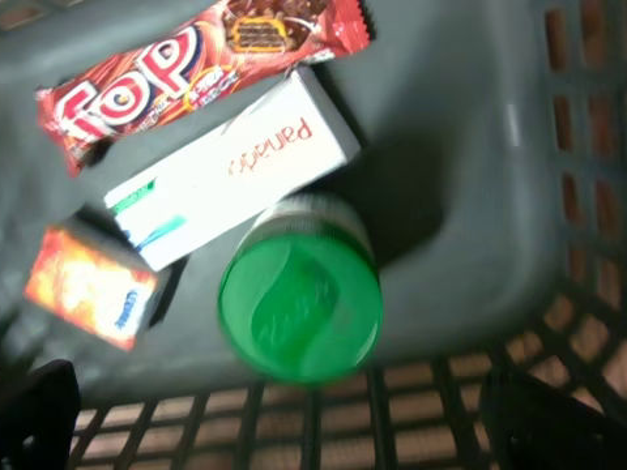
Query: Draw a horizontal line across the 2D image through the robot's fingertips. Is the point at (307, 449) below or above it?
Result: below
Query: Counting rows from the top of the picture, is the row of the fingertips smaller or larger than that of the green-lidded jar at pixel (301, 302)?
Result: larger
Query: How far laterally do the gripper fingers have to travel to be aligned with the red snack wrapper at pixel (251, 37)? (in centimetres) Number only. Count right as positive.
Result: -1.1
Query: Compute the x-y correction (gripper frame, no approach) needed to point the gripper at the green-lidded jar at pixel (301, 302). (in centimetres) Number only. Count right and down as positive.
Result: +1.0, +2.3
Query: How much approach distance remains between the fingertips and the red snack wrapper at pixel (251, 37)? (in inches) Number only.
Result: 5.9
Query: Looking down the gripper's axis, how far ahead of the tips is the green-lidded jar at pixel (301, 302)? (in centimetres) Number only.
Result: 6.5
